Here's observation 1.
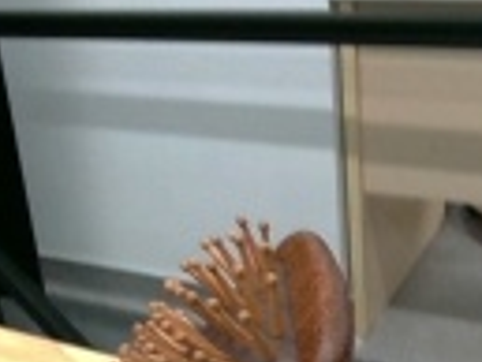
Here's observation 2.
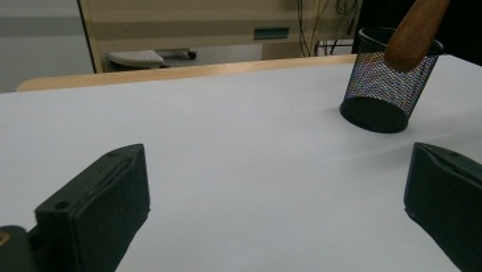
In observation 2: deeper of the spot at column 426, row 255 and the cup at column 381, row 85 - The cup at column 381, row 85.
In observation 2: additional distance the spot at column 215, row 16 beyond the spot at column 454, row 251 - 1.34 metres.
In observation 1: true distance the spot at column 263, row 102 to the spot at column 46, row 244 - 0.69 metres.
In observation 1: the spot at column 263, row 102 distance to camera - 1.49 metres.
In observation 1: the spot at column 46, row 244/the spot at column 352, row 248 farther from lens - The spot at column 46, row 244.
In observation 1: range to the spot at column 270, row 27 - 1.10 metres.
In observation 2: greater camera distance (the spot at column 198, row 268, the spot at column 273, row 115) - The spot at column 273, row 115.
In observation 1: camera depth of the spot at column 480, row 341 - 1.58 metres.
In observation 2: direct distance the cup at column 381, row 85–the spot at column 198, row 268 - 0.26 metres.
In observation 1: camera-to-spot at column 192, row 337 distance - 0.20 metres.
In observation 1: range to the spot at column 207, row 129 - 1.56 metres.
